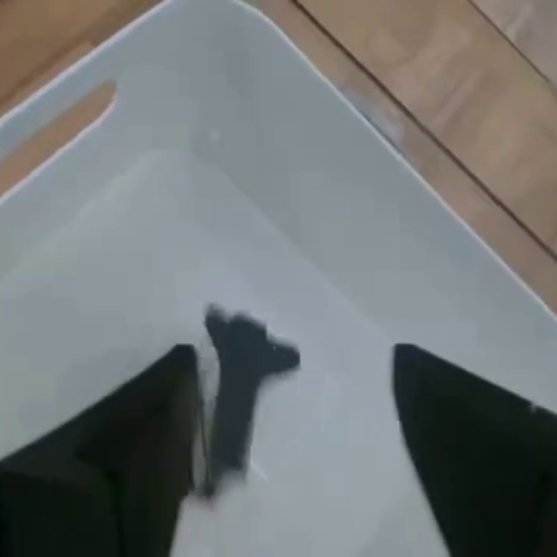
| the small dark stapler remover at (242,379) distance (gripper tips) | 10 centimeters |
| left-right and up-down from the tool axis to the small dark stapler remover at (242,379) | 2 centimeters to the left, then 5 centimeters down |
